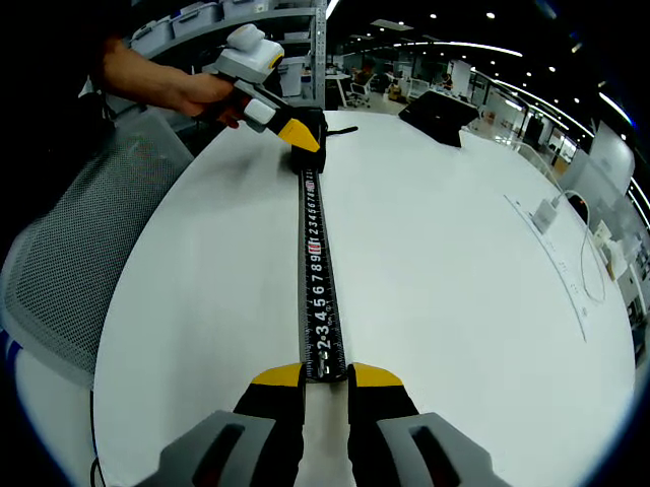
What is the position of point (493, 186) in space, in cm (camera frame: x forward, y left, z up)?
(30.2, -31.3, 13.8)

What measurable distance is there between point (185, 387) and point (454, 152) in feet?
1.900

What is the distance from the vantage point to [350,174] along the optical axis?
27.6cm

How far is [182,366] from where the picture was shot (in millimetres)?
118

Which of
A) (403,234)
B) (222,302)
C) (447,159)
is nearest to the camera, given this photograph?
(222,302)

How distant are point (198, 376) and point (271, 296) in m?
0.086

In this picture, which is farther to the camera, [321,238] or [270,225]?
[270,225]

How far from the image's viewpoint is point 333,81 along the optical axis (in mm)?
2929

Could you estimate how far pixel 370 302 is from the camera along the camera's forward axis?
0.159m

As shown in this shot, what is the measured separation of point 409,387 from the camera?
0.119m

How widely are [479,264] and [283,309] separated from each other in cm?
19.7

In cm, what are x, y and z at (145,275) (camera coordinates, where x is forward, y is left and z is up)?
(16.5, 19.1, -1.7)

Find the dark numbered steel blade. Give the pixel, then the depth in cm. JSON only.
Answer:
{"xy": [317, 274], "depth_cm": 15.7}

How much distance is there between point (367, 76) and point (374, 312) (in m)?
5.104

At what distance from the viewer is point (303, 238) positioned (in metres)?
0.183

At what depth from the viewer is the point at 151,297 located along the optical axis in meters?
0.150

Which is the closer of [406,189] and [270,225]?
[270,225]

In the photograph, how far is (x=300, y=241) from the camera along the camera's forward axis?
18.9 centimetres
